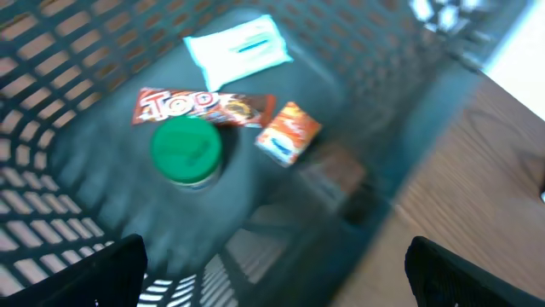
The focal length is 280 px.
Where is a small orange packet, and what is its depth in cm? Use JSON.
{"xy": [289, 132], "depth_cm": 34.9}
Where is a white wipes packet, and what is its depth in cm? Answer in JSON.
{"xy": [238, 49], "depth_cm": 38.4}
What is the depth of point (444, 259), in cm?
7.7
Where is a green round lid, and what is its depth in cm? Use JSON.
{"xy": [186, 151], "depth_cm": 26.7}
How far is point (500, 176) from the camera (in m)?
0.456
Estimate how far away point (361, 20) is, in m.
0.327
